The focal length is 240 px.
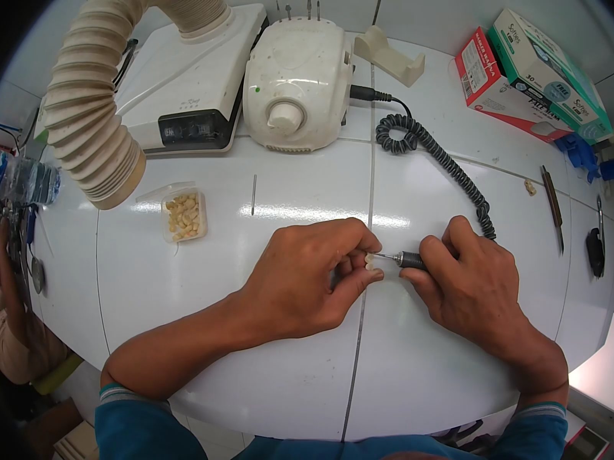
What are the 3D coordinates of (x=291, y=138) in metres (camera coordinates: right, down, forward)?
(-0.016, -0.088, 0.216)

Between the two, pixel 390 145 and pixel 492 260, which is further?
pixel 390 145

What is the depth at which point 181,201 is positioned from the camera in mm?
239

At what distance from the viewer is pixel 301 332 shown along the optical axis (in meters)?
0.18

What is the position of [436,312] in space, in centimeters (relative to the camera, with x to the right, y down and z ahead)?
(12.6, 8.1, 19.6)

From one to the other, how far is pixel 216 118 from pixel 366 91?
6.07 inches

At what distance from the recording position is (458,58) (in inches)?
8.87

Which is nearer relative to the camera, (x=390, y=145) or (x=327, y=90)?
(x=327, y=90)

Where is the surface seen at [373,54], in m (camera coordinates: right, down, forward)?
(0.081, -0.232, 0.236)

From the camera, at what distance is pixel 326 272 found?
172 mm

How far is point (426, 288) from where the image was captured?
0.648 feet

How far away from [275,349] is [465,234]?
0.23m

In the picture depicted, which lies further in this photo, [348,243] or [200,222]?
[200,222]

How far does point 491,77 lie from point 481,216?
0.574 ft

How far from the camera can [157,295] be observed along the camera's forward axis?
0.26 m

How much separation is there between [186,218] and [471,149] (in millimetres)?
356

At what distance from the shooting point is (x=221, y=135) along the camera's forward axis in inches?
7.99

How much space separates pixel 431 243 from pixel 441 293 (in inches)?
2.03

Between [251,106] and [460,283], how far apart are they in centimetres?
24.3

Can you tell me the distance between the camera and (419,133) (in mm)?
222

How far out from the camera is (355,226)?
0.19 metres
